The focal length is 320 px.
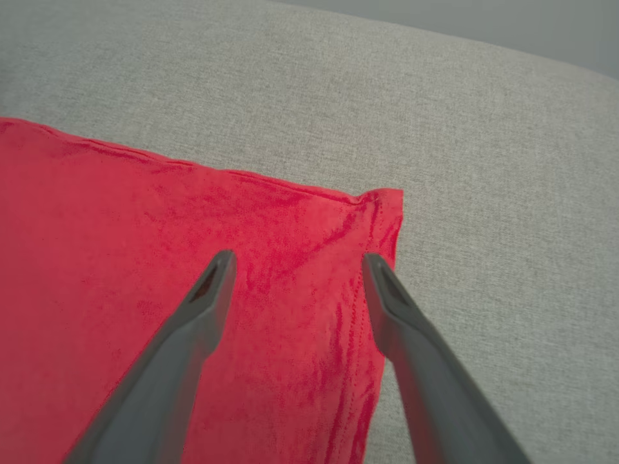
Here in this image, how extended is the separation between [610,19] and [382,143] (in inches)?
14.46

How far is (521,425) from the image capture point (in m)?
0.156

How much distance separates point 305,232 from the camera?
0.561 ft

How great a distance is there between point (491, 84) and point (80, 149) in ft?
0.947

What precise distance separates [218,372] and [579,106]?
31.9 centimetres

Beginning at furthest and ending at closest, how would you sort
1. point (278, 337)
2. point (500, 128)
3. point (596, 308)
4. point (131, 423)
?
point (500, 128)
point (596, 308)
point (278, 337)
point (131, 423)

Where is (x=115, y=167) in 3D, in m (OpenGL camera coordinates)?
(-0.111, 0.037, -0.172)

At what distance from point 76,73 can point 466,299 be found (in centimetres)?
28.5

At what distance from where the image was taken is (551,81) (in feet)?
0.859

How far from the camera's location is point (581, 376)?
16.8 centimetres

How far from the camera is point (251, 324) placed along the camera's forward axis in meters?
0.149

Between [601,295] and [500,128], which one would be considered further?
[500,128]

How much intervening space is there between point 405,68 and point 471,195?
111 millimetres

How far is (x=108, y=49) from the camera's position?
21.3 centimetres

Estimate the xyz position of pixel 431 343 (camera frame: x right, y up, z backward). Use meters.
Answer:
(0.027, -0.025, -0.073)

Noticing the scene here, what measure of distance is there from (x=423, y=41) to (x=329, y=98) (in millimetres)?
109

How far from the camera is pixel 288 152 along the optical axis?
19.5 centimetres

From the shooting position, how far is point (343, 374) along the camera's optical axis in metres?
0.147

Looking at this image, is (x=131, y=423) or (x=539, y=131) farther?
(x=539, y=131)

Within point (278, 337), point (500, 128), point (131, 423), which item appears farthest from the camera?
point (500, 128)

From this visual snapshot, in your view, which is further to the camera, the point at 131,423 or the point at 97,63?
the point at 97,63

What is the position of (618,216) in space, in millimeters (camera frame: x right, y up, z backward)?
(201, 10, -213)

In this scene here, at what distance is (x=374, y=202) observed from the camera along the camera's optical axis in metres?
0.183
